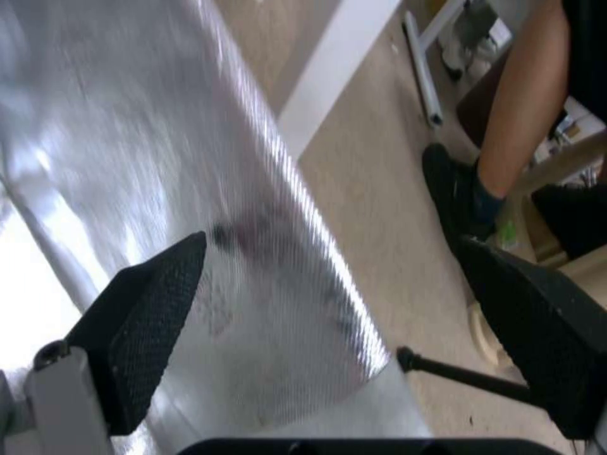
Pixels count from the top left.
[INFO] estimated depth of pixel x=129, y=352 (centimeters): 7.0
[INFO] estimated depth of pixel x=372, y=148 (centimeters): 71.5
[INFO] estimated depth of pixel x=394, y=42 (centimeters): 109.9
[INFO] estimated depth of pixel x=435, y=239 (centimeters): 72.2
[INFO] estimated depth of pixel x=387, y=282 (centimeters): 55.1
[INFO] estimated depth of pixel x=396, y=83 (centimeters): 96.0
